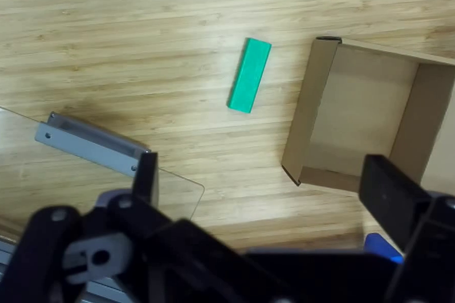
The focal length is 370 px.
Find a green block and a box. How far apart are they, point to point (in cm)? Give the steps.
Green block: pixel (257, 47), depth ~ 46.0 cm
Box: pixel (395, 103), depth ~ 50.3 cm
Difference across the image ~ 20.4 cm
Depth difference = 50.3 - 46.0 = 4.3 cm
Total distance = sqrt(difference across the image**2 + depth difference**2) = sqrt(20.4**2 + 4.3**2) = 20.8 cm
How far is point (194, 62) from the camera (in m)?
0.478
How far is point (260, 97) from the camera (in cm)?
49.3
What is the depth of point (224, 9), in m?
0.463
